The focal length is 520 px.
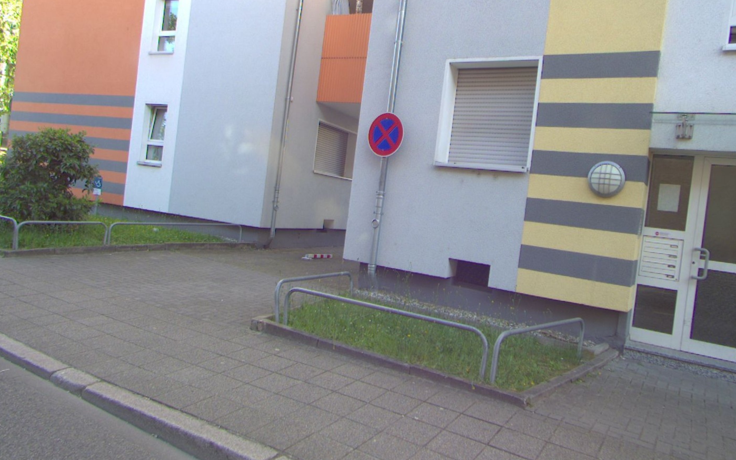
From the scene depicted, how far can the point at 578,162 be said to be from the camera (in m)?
5.89

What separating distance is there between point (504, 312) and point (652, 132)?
2630mm

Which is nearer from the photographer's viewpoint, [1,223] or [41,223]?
[41,223]

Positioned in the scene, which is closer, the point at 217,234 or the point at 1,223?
the point at 1,223

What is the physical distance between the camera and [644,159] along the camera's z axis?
5546mm

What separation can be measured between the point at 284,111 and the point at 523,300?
7.79 metres

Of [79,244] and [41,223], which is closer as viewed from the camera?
[41,223]

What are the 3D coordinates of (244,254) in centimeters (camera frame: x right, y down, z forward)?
(-261, 50, 1119)

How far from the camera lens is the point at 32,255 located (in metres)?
8.37

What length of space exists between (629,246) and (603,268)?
36 cm

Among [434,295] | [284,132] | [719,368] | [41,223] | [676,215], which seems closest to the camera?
[719,368]

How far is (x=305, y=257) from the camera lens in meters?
12.0

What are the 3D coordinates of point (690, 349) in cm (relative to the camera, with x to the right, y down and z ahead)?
(359, 128, 567)

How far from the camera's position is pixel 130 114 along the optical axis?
45.8 ft

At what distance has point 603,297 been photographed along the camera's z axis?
5.74 metres

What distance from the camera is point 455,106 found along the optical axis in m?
7.04

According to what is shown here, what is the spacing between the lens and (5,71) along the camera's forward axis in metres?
36.3

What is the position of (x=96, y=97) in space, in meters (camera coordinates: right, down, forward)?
(-7.52, -3.56, 14.65)

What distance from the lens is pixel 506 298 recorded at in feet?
21.3

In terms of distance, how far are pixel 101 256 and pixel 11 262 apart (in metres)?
1.33

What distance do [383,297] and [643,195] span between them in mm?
3478

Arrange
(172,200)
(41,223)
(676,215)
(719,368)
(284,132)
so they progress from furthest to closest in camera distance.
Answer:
1. (172,200)
2. (284,132)
3. (41,223)
4. (676,215)
5. (719,368)

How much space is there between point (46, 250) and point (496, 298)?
23.3ft
